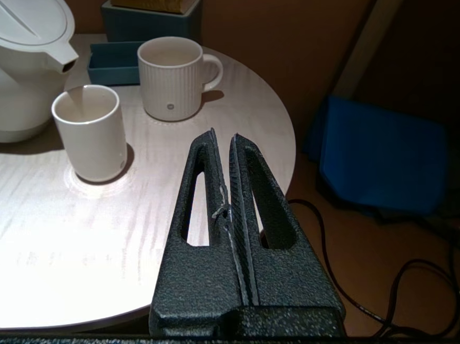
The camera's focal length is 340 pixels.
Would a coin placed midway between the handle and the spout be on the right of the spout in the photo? Yes.
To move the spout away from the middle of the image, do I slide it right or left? Left.
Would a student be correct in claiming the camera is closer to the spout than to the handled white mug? Yes.
